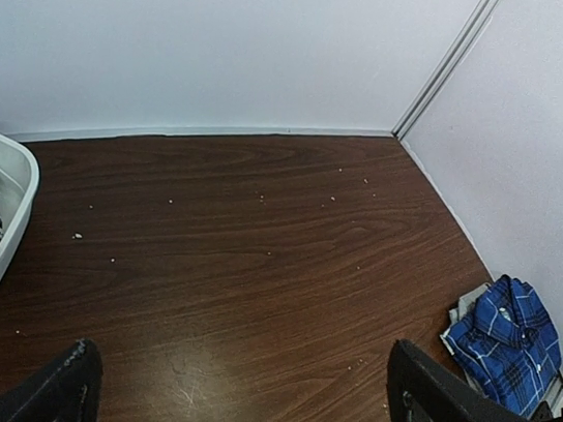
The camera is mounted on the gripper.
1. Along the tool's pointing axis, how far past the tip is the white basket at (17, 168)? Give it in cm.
About 27.7 cm along the axis.
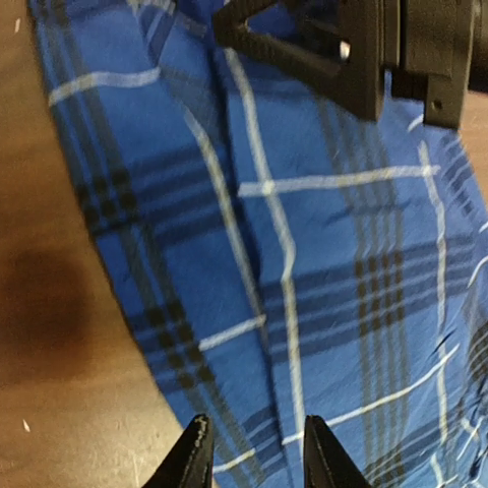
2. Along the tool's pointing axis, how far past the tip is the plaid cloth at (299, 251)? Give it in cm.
About 8.5 cm along the axis.
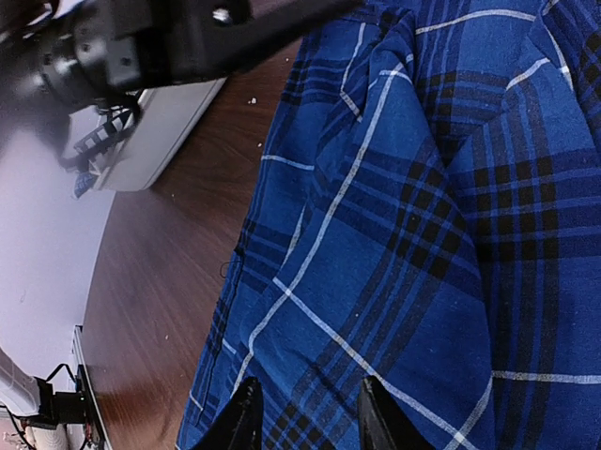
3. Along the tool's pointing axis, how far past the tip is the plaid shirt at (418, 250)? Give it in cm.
About 4.6 cm along the axis.
